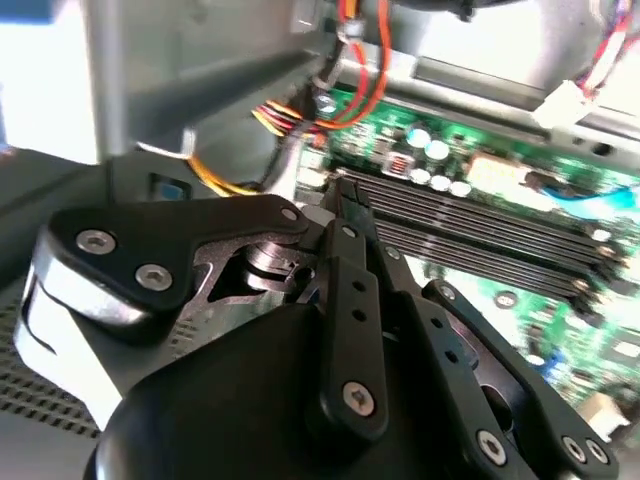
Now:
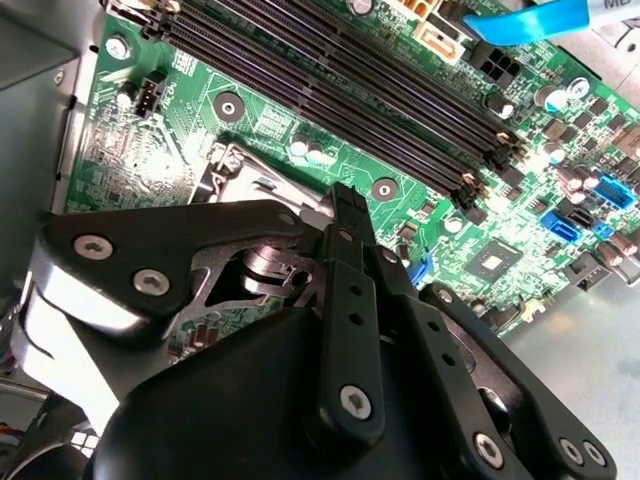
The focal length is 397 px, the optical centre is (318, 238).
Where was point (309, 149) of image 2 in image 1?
hidden
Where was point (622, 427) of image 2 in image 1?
out of view
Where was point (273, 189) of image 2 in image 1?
hidden
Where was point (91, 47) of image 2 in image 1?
hidden
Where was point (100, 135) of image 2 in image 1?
hidden
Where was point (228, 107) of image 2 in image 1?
hidden
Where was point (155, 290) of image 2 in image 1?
on the gripper
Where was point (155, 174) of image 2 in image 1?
hidden
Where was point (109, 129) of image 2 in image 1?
hidden
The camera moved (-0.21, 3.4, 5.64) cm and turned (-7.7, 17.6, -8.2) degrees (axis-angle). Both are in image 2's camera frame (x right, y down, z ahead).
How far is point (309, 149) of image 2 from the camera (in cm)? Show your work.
In image 1: hidden, so can't triangulate
Depth ≈ 16.2 cm
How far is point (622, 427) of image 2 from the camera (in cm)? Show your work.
In image 1: out of view, so can't triangulate
Depth ≈ 17.4 cm
